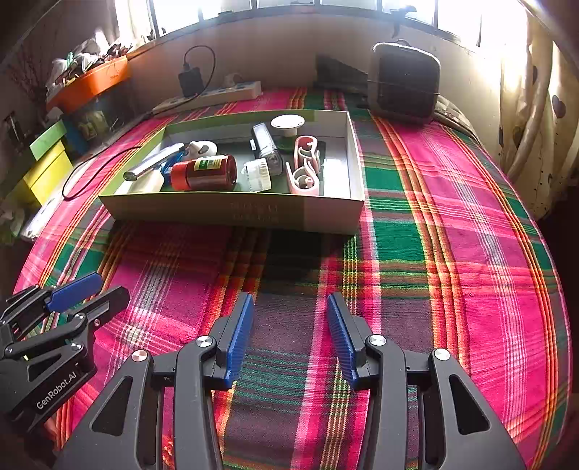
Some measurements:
The spot at pixel (205,387) appears at a camera distance of 0.058 meters.
The spot at pixel (144,103) appears at a camera distance of 0.466 meters.
The spot at pixel (270,68) appears at a camera distance of 0.404 meters.
The spot at pixel (450,115) appears at a camera distance of 0.299 meters.
The spot at pixel (207,314) appears at a camera distance of 0.128 meters.
The spot at pixel (376,113) appears at a camera distance of 0.301 meters.
distance from the spot at pixel (287,133) to the spot at pixel (207,314) is roughly 0.181 meters
